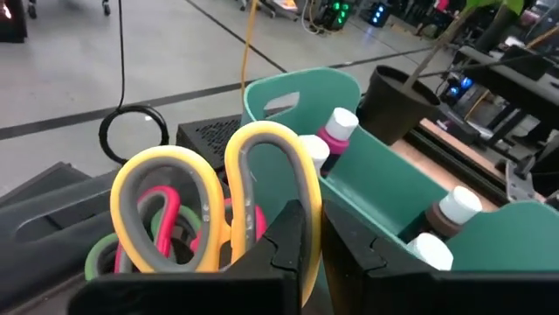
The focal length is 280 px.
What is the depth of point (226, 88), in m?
2.080
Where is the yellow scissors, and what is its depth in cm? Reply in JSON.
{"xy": [258, 132], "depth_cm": 10.6}
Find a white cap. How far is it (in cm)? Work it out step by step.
Location: (342, 122)
Edge pixels: (334, 137), (349, 111)
Span in the image = √((349 − 334)² + (137 − 111)²) = 30 px
Real span ≈ 3.0 cm
Depth = focal length × real span ÷ span in the image = 280 × 3.0 ÷ 30 = 28.0 cm
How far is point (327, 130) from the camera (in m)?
0.283
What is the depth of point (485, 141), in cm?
296.8
